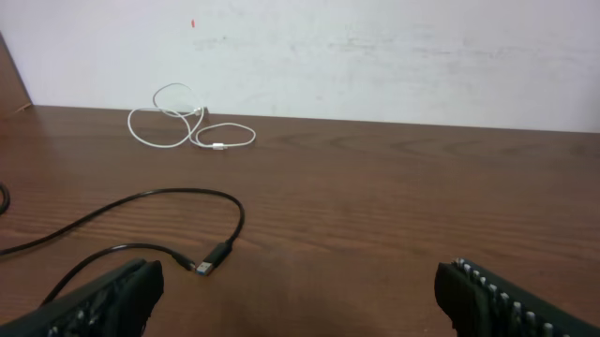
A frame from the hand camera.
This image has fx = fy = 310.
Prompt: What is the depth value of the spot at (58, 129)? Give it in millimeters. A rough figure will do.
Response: I'd estimate 533 mm.

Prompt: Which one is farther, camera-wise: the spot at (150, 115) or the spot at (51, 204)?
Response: That would be the spot at (150, 115).

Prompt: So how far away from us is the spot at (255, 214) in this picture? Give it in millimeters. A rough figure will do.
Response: It's about 365 mm away.

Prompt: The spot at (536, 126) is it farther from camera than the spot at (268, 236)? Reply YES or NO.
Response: YES.

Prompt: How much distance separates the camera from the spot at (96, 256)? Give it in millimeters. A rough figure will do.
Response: Approximately 302 mm.

